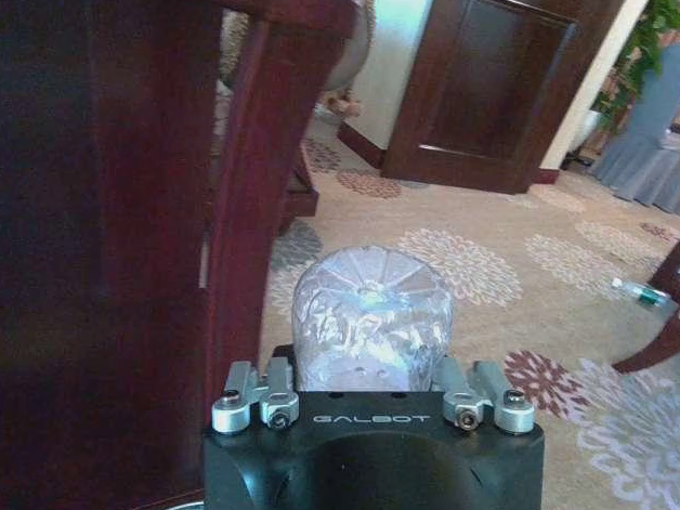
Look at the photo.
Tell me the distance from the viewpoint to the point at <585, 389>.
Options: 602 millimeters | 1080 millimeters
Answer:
1080 millimeters
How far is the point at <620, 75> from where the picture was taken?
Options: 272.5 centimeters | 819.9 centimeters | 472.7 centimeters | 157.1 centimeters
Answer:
272.5 centimeters
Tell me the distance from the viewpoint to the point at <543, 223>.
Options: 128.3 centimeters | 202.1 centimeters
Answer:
202.1 centimeters
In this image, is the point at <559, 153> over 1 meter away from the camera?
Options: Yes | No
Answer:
Yes
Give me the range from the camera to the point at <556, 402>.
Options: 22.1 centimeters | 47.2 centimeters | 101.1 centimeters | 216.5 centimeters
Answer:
101.1 centimeters
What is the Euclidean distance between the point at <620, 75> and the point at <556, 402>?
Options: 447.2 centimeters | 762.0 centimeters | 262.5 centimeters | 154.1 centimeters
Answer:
262.5 centimeters
